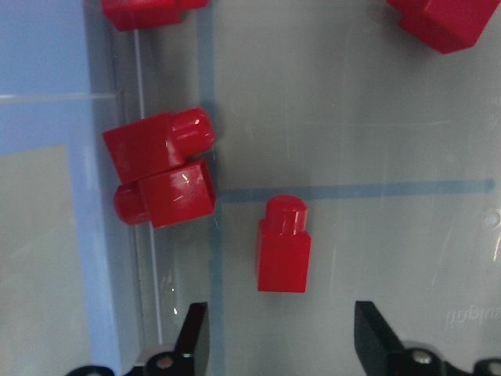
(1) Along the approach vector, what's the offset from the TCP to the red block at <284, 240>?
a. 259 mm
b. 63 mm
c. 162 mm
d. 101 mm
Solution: b. 63 mm
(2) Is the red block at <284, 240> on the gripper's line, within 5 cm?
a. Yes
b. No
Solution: a. Yes
